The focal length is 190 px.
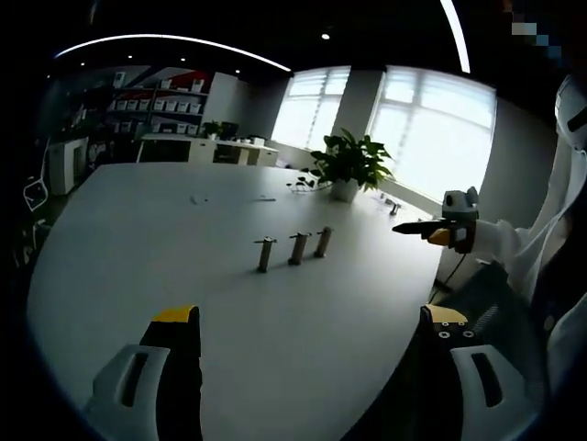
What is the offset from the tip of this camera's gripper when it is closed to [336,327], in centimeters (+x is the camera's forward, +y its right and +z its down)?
(13.4, 3.9, 8.9)

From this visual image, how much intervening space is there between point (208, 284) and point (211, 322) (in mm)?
69

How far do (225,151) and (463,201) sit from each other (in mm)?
4655

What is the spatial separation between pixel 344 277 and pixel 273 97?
5.230 m

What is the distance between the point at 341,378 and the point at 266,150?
3.571 m

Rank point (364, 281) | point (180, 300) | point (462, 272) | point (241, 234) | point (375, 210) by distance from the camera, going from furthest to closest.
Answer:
point (462, 272) > point (375, 210) > point (241, 234) > point (364, 281) > point (180, 300)

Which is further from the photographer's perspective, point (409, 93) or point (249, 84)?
point (249, 84)

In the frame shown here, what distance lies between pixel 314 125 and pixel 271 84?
2379 millimetres

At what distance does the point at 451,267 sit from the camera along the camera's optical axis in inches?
73.81

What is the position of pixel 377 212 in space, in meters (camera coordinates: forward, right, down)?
(0.994, 0.382, -0.065)

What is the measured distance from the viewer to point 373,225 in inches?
29.88

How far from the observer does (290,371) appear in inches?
6.67

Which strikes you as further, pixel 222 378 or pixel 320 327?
pixel 320 327

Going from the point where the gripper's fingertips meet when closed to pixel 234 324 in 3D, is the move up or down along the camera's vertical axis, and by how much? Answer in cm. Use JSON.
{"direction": "down", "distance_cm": 6.6}

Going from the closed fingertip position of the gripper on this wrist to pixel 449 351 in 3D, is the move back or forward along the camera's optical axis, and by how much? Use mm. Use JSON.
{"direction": "back", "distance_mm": 63}

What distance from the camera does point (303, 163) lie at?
142.43 inches

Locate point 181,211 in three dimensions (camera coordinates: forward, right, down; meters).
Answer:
(0.414, -0.313, -0.032)

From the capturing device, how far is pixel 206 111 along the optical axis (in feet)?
13.911

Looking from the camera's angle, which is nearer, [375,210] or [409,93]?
[375,210]

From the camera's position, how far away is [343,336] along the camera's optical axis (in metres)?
0.235

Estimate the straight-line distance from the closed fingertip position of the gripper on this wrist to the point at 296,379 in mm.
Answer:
119

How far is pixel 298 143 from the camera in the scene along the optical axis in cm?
376.4

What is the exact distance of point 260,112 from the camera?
463.0 cm

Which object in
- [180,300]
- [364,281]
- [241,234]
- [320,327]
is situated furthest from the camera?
[241,234]

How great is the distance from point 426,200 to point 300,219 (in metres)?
2.215

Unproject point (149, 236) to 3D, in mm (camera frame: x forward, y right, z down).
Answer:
(288, -305, 23)

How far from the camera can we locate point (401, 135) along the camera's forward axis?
90.26 inches
